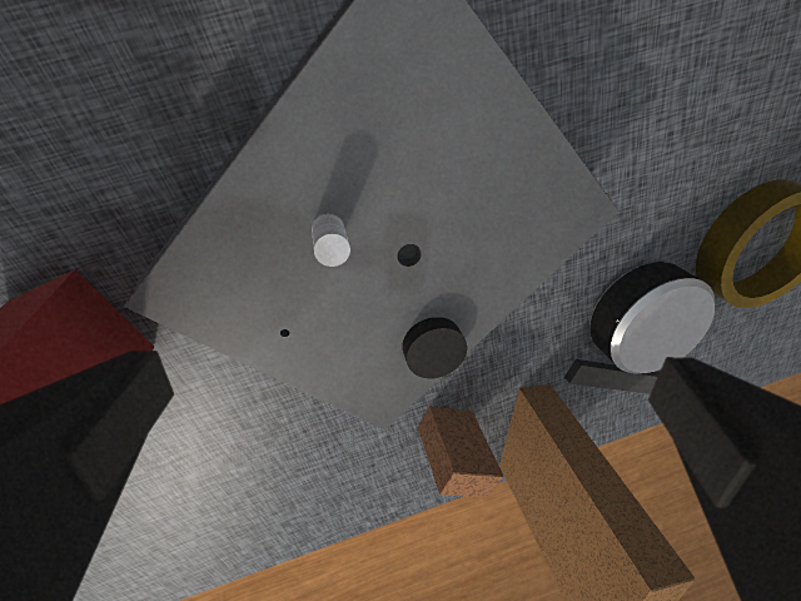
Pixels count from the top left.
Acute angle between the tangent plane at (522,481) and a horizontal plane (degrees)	90
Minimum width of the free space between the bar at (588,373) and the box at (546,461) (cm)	1.3
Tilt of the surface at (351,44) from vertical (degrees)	90
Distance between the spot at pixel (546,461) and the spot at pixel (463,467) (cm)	7.1
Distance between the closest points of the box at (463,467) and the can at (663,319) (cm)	11.3
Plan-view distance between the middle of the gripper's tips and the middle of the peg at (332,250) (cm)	1.9
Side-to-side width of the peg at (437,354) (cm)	3.6
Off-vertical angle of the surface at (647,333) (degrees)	90
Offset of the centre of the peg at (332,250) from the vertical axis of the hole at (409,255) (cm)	4.4
